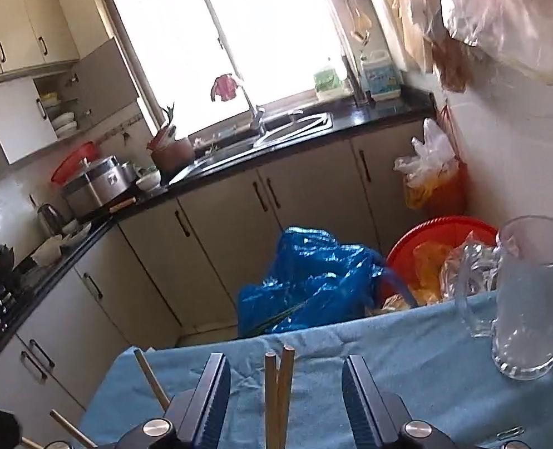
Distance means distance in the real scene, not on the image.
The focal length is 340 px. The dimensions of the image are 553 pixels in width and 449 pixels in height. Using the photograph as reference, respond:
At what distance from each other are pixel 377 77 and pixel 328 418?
1511mm

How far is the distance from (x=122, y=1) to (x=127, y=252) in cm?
152.9

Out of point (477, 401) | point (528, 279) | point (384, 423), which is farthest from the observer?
point (477, 401)

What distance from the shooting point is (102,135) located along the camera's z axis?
186.3cm

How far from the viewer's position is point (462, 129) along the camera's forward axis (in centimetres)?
87.5

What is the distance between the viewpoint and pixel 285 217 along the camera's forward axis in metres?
1.379

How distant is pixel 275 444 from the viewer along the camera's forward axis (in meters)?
0.154

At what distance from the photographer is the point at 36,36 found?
1.307 metres

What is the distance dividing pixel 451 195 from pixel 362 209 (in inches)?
15.83

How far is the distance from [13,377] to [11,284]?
0.460 meters

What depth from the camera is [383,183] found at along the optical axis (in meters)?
1.256

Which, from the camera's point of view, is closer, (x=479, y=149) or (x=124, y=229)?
(x=479, y=149)

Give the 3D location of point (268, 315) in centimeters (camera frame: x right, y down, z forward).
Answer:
(-1.8, 20.1, 74.1)

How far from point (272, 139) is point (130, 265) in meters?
0.870

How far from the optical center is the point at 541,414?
213 mm

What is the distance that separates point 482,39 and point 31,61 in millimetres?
1878

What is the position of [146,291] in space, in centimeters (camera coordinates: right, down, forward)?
(-64.0, 31.6, 157.0)

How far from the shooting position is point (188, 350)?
0.504m

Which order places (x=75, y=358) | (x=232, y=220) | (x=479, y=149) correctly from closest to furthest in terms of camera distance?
1. (x=479, y=149)
2. (x=75, y=358)
3. (x=232, y=220)

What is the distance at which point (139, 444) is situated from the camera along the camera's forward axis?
0.064 m

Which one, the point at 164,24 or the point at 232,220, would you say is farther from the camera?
the point at 164,24

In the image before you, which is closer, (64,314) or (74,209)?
(64,314)

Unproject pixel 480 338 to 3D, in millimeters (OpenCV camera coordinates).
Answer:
(239, 125, 331)
